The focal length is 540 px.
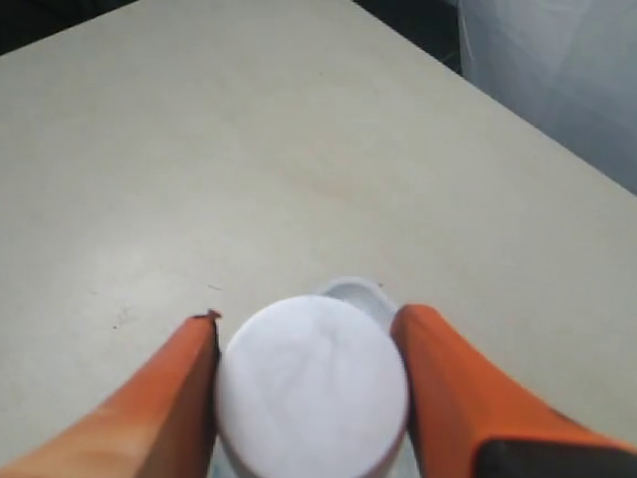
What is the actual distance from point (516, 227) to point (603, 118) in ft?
0.55

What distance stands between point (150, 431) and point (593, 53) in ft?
1.82

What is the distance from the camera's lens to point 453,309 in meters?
0.43

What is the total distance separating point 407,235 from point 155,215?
0.22 metres

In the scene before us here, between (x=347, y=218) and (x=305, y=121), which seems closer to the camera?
(x=347, y=218)

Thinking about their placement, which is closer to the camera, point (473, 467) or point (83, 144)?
point (473, 467)

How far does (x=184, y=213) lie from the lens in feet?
1.58

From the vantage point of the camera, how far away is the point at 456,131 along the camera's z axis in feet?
1.74

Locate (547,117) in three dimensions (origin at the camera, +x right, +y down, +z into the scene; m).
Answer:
(0.246, -0.131, 0.589)

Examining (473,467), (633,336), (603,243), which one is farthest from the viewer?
(603,243)

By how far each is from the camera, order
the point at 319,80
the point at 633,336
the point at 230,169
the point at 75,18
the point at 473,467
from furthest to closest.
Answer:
the point at 75,18
the point at 319,80
the point at 230,169
the point at 633,336
the point at 473,467

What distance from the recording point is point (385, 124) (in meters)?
0.54

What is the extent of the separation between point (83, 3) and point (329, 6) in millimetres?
1234

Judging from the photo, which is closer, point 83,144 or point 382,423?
point 382,423

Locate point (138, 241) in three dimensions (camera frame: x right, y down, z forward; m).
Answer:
(-0.155, 0.002, 0.467)

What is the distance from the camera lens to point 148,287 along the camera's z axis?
0.44 metres

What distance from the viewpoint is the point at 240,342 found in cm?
10.4

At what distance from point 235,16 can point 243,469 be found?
0.64m

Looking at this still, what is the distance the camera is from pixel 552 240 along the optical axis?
463mm

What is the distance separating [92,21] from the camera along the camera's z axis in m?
0.64

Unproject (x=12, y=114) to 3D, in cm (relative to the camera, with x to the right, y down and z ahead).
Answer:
(-31.7, -12.9, 55.6)

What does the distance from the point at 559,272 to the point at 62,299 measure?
39.8 cm

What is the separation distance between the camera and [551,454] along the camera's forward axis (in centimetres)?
6.8
